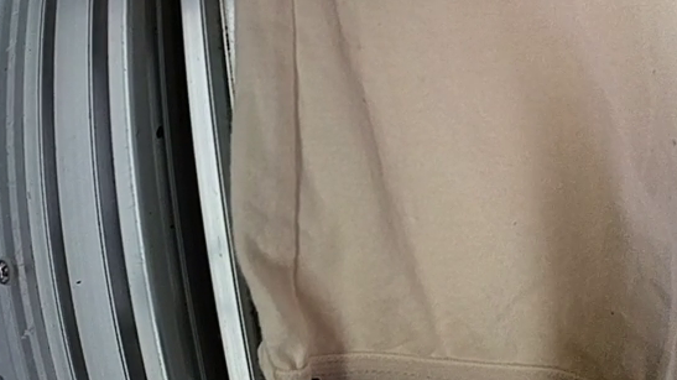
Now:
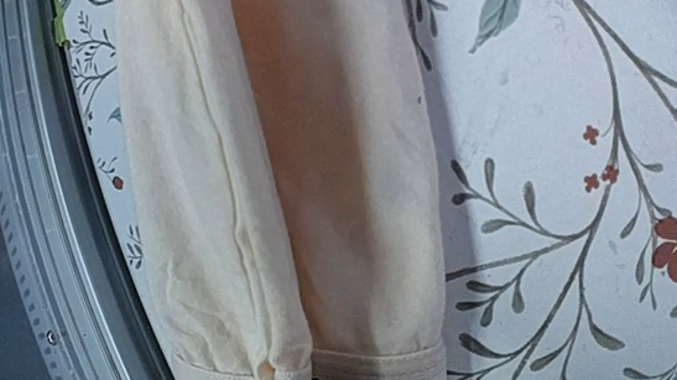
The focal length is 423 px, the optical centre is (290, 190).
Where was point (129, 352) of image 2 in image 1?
[174, 327]
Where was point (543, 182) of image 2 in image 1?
out of view
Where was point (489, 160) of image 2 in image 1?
out of view
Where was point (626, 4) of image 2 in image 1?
out of view
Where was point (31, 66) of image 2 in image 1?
out of view
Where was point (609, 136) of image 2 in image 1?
out of view
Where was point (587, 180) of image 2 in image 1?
out of view
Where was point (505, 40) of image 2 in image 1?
out of view
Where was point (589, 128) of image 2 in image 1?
out of view
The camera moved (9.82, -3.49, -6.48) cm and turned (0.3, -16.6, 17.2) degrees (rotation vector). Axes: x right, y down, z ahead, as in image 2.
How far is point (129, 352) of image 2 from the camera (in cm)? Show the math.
Same point in image 1: (174, 327)
Lens distortion: too large to triangulate
Depth ≈ 19.7 cm
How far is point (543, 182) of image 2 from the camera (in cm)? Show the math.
Same point in image 1: out of view, so can't triangulate
Depth ≈ 8.4 cm
